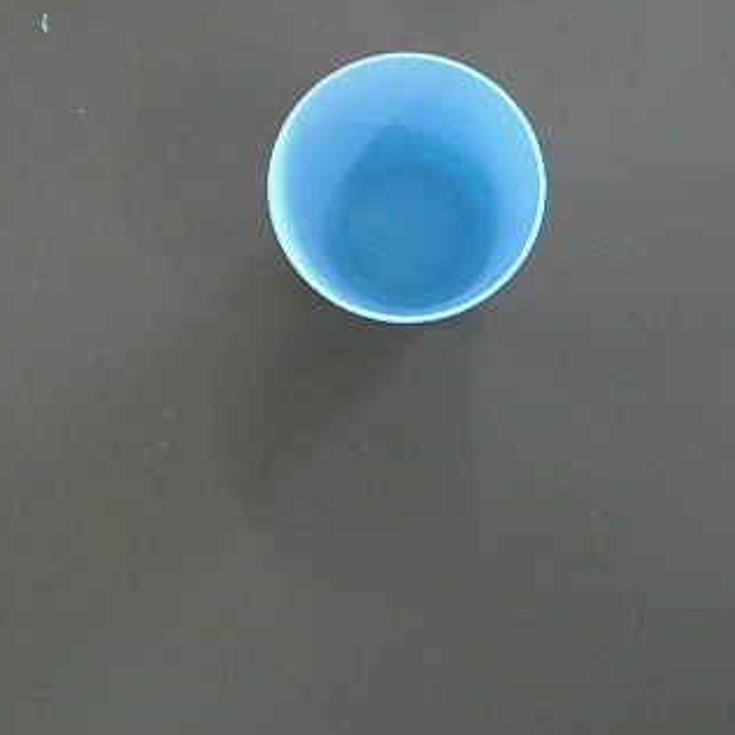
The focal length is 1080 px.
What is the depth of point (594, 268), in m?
0.377
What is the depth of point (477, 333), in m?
0.375
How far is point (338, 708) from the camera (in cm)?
35.7
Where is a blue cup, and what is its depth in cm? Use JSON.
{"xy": [403, 173], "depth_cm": 38.2}
